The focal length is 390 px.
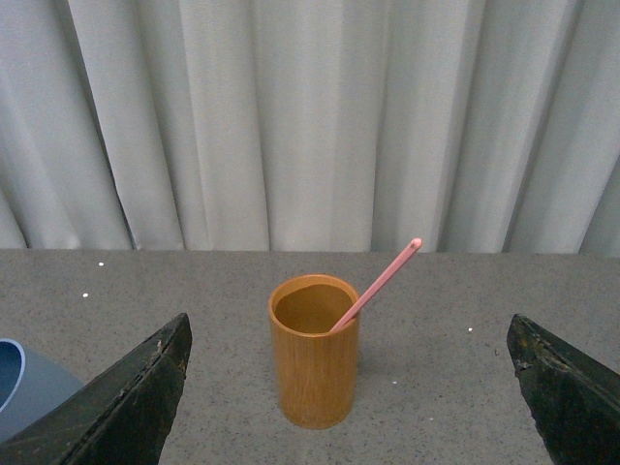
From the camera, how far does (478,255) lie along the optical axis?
0.636 m

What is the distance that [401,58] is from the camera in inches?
20.53

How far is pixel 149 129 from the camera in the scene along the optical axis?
53.4 centimetres

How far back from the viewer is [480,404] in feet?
1.298

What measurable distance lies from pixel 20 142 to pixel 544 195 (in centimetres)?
82.3

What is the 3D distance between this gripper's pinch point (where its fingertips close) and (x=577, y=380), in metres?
0.052

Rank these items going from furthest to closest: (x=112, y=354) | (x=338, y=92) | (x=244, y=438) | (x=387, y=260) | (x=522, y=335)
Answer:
1. (x=387, y=260)
2. (x=338, y=92)
3. (x=112, y=354)
4. (x=244, y=438)
5. (x=522, y=335)

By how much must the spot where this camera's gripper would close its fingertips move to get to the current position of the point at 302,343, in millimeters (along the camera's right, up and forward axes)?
(-14, -64, 214)

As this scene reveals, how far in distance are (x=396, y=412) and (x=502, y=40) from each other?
0.492 meters

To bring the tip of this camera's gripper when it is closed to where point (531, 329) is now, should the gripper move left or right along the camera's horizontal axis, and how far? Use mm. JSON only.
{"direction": "right", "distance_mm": 45}

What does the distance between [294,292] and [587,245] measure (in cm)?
57.2

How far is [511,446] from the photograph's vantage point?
359 mm

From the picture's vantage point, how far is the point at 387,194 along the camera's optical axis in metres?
0.626

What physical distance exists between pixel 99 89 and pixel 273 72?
22.5cm

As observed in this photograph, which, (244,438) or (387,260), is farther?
(387,260)

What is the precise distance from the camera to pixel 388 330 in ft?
1.593

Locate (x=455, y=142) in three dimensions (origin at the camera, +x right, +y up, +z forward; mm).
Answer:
(216, 140, 572)

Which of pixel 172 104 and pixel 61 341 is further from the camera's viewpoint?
pixel 172 104

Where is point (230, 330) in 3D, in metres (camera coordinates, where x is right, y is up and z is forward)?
(-0.101, -0.118, 0.486)

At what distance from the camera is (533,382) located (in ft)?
0.292

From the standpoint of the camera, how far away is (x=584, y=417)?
75 mm

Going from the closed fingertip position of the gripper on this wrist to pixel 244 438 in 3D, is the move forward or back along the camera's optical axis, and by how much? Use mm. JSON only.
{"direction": "forward", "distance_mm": 265}

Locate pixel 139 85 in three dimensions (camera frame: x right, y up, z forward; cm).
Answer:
(-22.5, 19.9, 50.2)

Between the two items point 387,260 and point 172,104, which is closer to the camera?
point 172,104

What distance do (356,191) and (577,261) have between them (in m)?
0.380

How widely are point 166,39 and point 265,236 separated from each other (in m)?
0.314

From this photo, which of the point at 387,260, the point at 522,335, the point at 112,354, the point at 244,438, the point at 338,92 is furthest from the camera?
the point at 387,260
